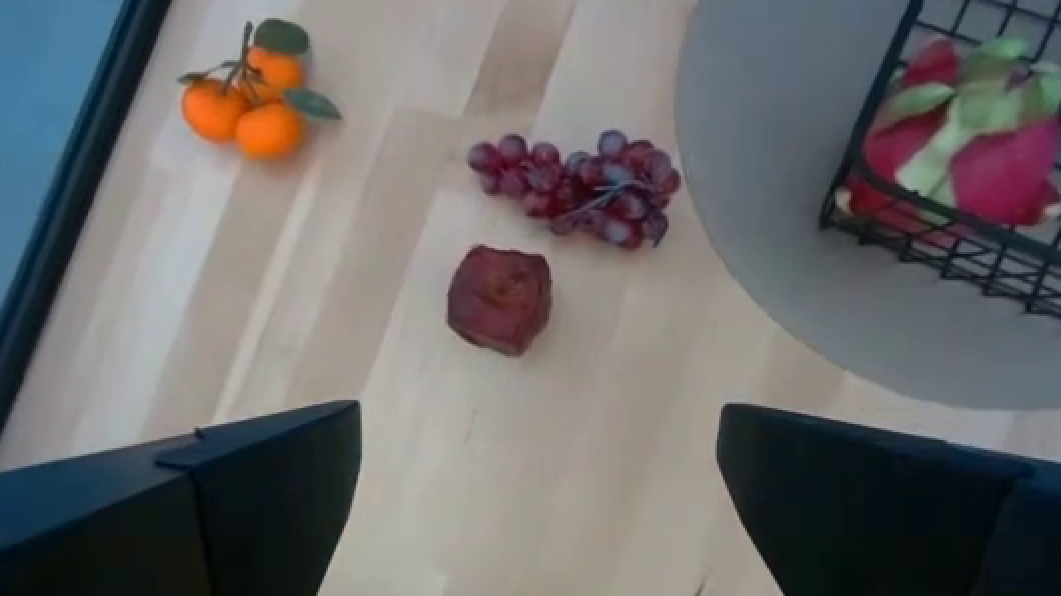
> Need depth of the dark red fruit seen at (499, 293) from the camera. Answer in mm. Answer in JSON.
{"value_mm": 351}
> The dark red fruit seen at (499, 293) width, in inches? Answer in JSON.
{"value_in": 2}
